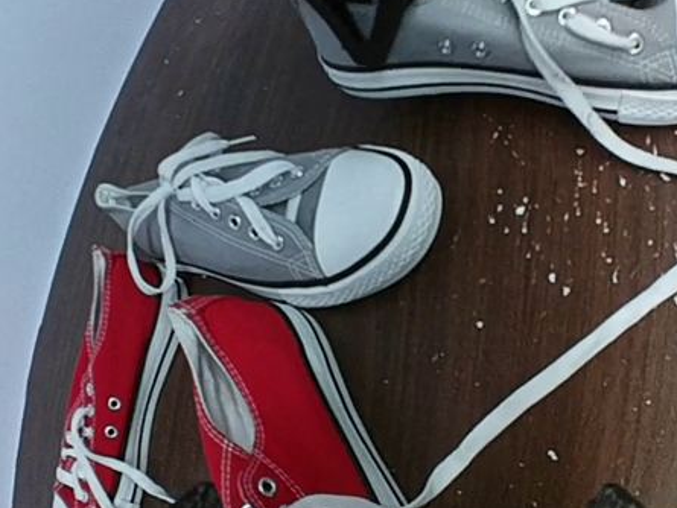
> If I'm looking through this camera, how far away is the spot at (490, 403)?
~22 cm
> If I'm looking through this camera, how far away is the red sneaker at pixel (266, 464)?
~23 cm
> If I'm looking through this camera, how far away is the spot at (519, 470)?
~21 cm
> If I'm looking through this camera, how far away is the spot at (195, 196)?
~30 cm
